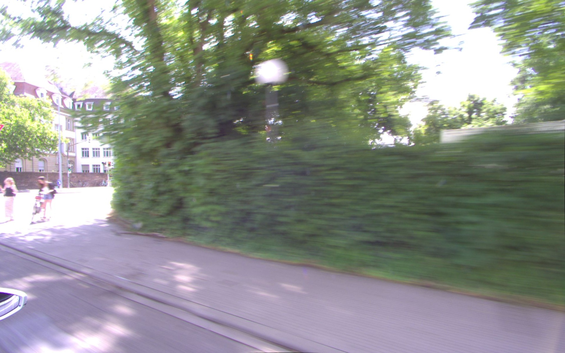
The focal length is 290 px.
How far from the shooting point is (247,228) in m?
6.12

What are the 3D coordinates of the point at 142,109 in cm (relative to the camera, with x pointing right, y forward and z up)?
(-358, 736, 176)

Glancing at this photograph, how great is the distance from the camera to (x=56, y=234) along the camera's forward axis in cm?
796

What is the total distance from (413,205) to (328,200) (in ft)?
4.28

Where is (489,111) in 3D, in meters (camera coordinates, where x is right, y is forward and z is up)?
(23.86, 33.41, 7.79)

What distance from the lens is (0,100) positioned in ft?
120

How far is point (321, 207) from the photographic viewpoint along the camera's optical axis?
4844 millimetres

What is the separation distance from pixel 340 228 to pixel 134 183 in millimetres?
6625

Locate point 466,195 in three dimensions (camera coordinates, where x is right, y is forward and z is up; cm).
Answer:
(243, 383, -17)

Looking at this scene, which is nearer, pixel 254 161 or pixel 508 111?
pixel 254 161

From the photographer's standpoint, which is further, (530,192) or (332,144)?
(332,144)

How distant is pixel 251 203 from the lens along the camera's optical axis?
588 cm

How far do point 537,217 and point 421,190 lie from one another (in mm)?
1301

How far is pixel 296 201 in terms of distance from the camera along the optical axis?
5.06 meters

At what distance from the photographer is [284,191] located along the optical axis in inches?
205

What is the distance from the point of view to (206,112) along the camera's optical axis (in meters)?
7.43

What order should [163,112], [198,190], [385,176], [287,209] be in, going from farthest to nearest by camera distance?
[163,112] → [198,190] → [287,209] → [385,176]

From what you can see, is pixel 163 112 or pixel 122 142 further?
pixel 122 142

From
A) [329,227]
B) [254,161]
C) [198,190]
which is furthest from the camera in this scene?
[198,190]

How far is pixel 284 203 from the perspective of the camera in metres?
5.37

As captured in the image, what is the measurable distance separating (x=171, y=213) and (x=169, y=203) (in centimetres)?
50

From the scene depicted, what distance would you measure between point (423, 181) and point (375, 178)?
26.4 inches

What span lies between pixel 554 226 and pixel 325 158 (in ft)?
9.92
